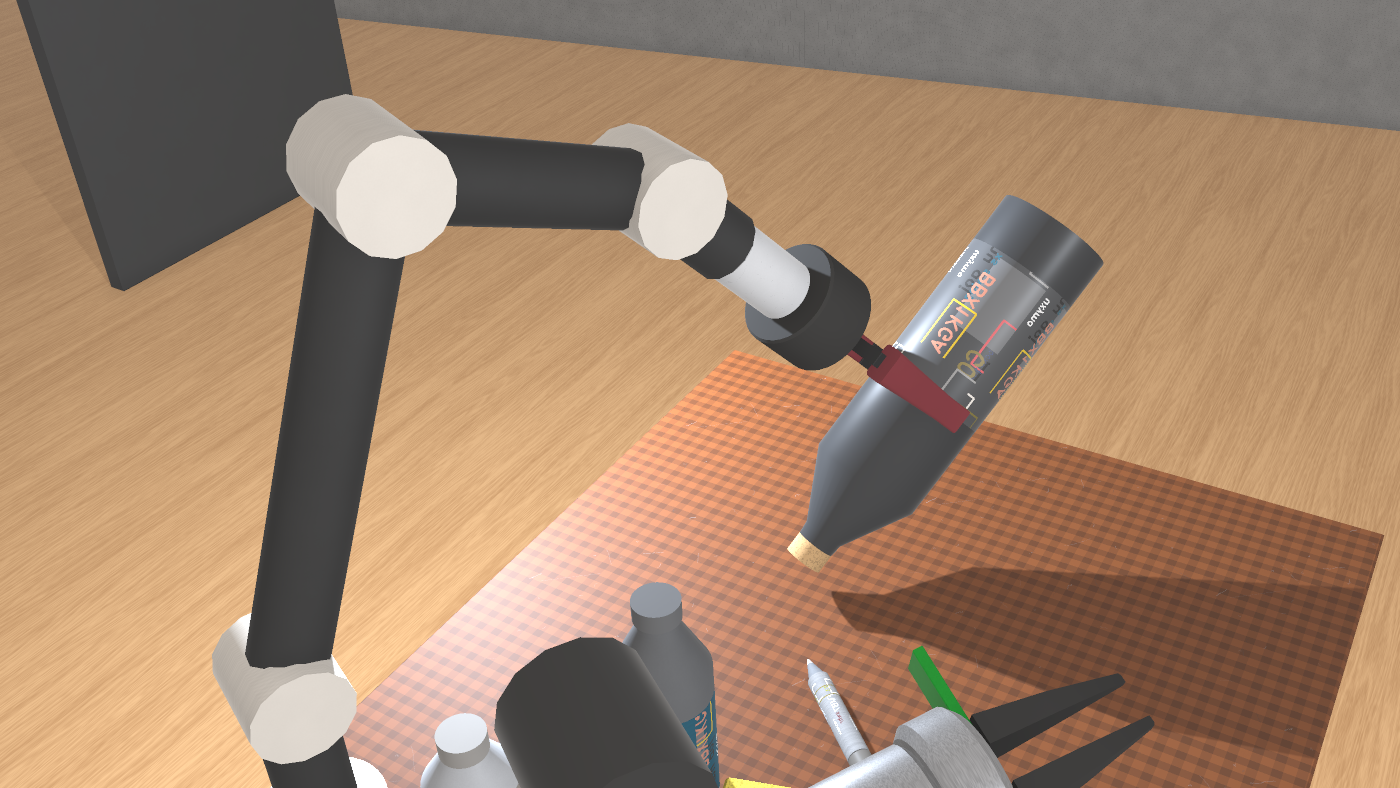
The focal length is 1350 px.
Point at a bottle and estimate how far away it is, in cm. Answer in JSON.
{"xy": [961, 358], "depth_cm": 96.8}
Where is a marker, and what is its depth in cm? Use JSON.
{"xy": [837, 715], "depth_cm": 91.4}
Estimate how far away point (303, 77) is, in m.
3.234
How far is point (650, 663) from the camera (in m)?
0.780
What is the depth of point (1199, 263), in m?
2.849
